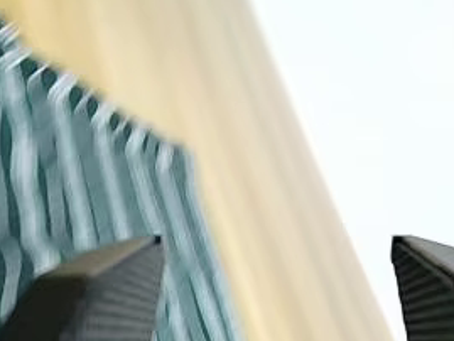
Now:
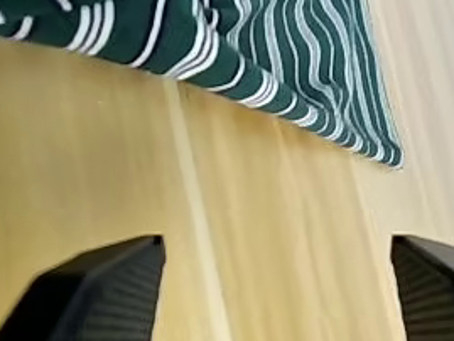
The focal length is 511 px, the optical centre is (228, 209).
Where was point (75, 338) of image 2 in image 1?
on the gripper
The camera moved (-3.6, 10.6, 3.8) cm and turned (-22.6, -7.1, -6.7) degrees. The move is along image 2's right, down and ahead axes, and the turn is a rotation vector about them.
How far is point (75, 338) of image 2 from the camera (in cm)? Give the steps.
Same point in image 1: it moves with the camera, so can't triangulate
Estimated depth ≈ 6.3 cm
